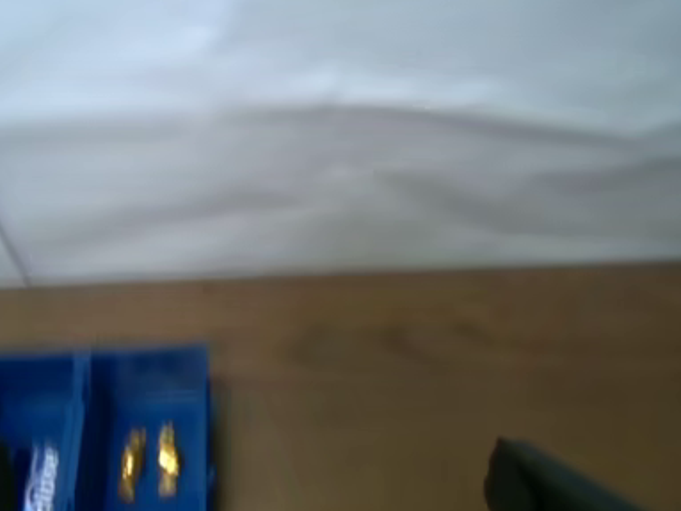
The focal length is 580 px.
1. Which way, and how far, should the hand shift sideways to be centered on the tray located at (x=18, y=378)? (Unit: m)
Something like 0.201 m to the left.
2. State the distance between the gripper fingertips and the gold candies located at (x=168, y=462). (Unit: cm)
Looks like 41.1 cm.
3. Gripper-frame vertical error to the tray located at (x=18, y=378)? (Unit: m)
The up/down offset of the tray located at (x=18, y=378) from the tool axis, in the tool frame, is 0.238 m down.
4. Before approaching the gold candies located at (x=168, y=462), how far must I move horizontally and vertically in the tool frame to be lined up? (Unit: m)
Move the gripper 0.078 m to the left and 0.301 m down.
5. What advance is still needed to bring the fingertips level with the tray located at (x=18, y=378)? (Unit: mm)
The tray located at (x=18, y=378): 297 mm.
